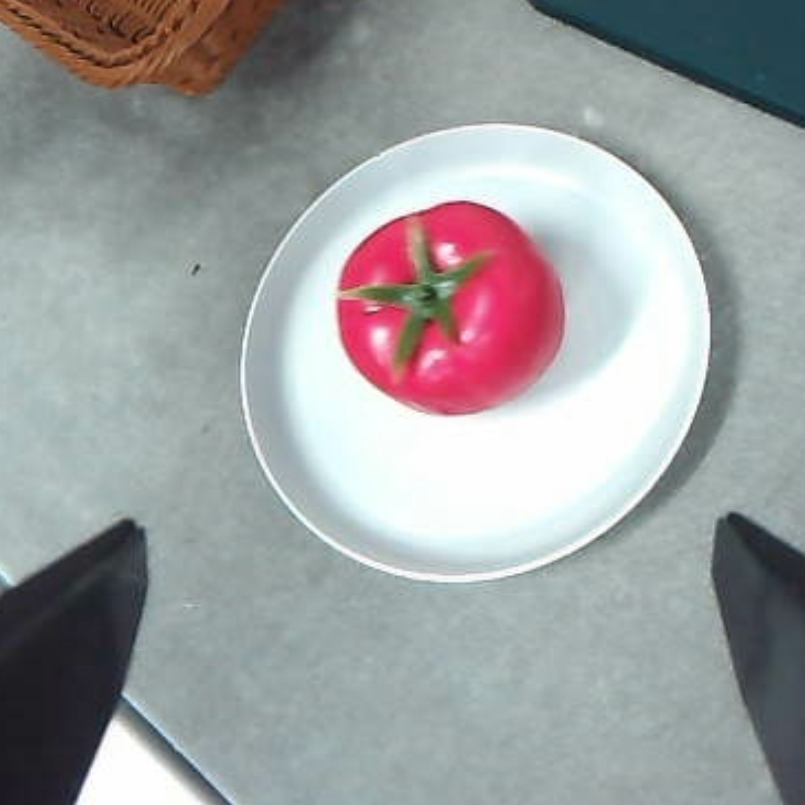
### 37 cm of clearance, enough for the plate seen at (589, 446)?
yes

### Give me the direct distance from the plate seen at (589, 446) to the tomato seen at (448, 307). [centimetres] Digits only.
7.6

### Checking: how far is the plate seen at (589, 446) from my camera right now, in centimetres? Digits only.
36.6

